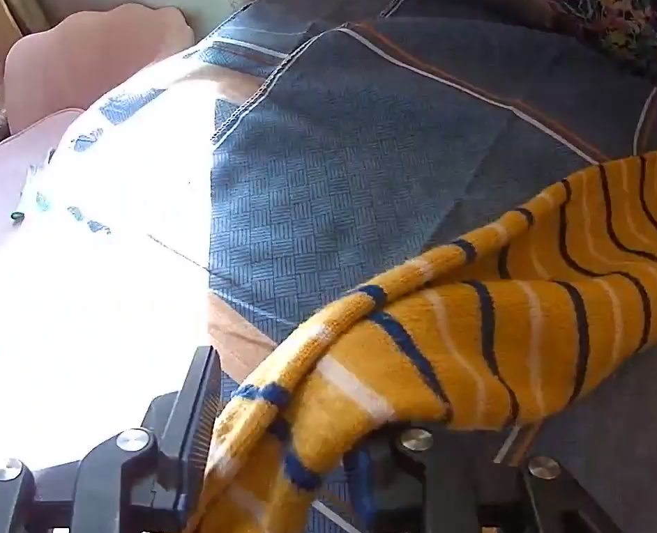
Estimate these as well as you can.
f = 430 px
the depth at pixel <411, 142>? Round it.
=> 9 in
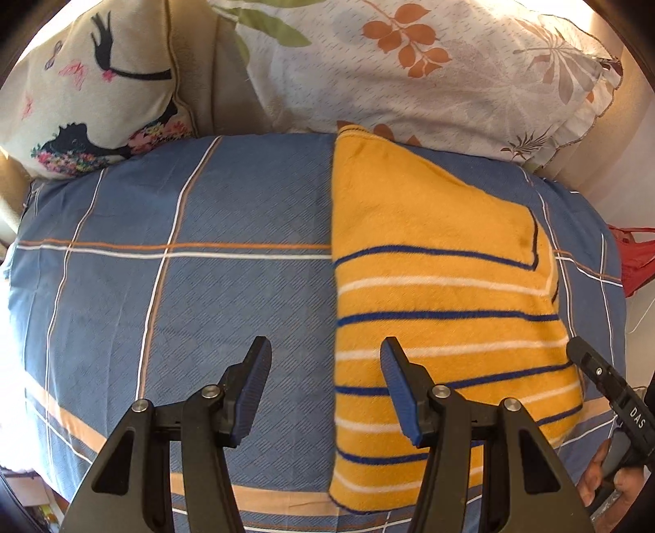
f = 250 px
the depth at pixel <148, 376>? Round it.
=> 6 in
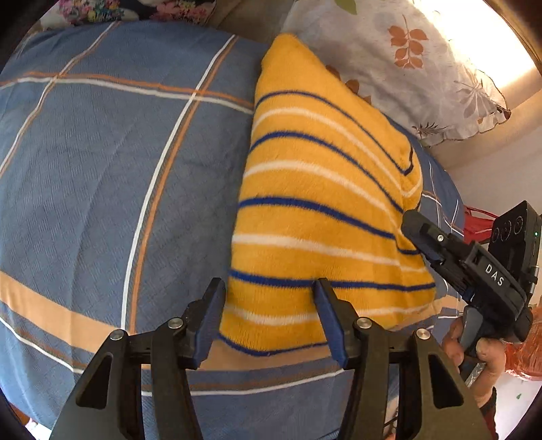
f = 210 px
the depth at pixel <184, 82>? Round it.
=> 6 in
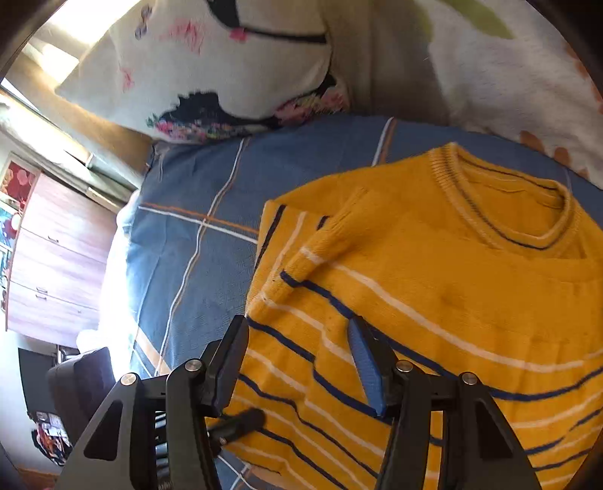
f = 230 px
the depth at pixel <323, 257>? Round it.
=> 7 in
